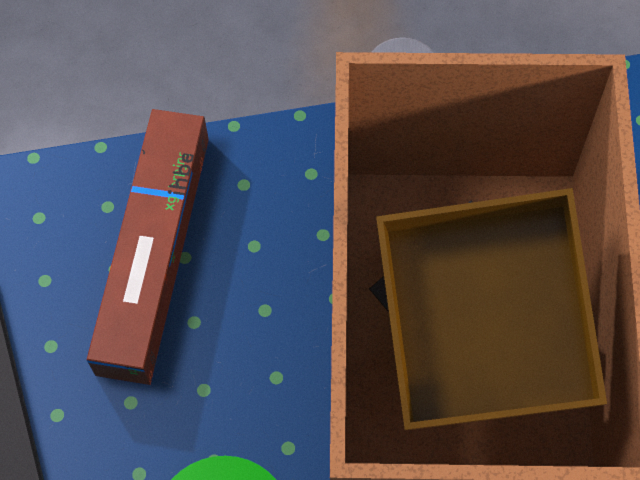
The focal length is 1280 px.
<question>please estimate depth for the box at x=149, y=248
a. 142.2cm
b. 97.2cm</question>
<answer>b</answer>
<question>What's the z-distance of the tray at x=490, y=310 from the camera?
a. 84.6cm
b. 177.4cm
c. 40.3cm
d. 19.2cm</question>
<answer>a</answer>
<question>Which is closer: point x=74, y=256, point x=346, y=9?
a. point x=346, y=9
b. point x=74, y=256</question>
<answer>b</answer>
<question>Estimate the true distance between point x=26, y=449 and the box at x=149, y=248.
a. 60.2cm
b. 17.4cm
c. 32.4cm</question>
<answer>b</answer>
